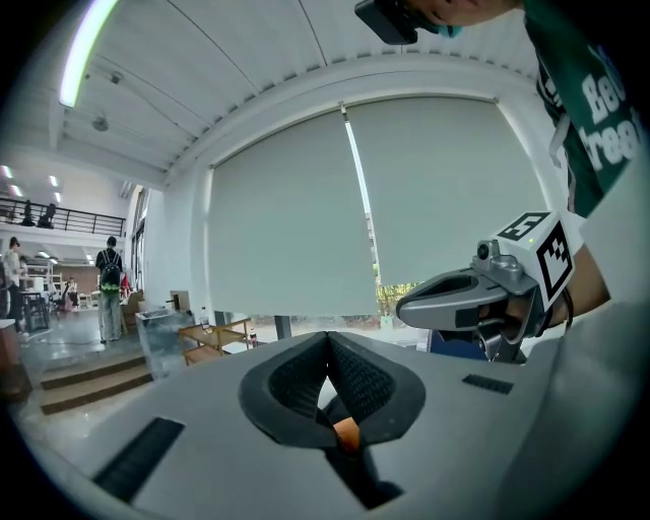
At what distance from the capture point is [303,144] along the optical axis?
1.369 meters

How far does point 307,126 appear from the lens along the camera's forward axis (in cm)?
137.0

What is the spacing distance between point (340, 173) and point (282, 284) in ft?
3.682

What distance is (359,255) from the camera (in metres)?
1.162

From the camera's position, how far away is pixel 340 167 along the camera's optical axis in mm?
1239

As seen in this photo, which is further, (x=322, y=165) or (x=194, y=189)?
(x=194, y=189)

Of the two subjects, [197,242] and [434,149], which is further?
[197,242]

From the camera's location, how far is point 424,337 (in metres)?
0.981

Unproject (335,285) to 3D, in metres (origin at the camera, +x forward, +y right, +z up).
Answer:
(1.200, 0.074, -0.241)

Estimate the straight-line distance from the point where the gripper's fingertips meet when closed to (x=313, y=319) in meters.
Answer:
1.457

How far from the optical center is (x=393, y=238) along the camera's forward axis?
109.4cm

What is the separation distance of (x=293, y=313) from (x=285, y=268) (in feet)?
1.333

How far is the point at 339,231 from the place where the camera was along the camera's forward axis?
1.217 m

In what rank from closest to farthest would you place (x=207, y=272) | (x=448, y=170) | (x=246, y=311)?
(x=448, y=170) → (x=246, y=311) → (x=207, y=272)

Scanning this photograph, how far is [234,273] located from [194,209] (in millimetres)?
1047

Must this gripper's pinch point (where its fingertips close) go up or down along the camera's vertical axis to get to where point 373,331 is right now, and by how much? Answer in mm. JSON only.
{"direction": "down", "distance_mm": 636}

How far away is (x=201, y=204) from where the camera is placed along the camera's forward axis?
5.487 feet

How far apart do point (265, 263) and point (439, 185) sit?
1672 millimetres

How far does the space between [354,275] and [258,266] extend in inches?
36.86

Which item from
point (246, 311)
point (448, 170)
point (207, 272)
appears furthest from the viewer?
point (207, 272)

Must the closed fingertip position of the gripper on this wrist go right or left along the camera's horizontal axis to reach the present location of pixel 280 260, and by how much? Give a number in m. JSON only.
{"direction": "left", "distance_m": 0.425}

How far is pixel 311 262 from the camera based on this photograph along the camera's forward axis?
1.274 metres

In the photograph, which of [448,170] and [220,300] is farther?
[220,300]

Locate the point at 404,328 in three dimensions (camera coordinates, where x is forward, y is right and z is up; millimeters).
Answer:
(1186, 689, -643)

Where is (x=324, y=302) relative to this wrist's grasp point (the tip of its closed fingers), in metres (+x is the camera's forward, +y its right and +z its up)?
(1.109, -0.024, -0.328)

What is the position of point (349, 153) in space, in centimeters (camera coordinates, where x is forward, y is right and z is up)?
(122.1, 21.1, 92.0)

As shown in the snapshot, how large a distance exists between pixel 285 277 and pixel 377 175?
1184 mm
